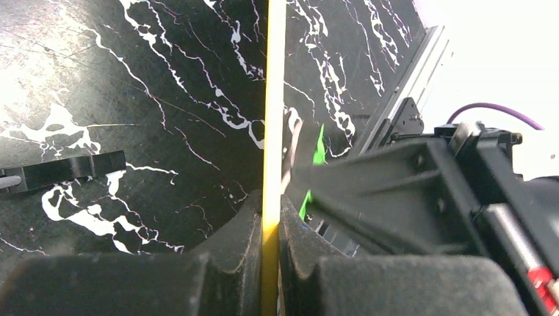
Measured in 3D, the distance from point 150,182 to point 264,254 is 169 mm.
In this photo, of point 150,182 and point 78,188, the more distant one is point 150,182.
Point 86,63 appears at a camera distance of 211 mm.
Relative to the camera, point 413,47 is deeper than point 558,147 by 191 mm.
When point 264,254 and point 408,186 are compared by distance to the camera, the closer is point 264,254.
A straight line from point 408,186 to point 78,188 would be 207 mm long.
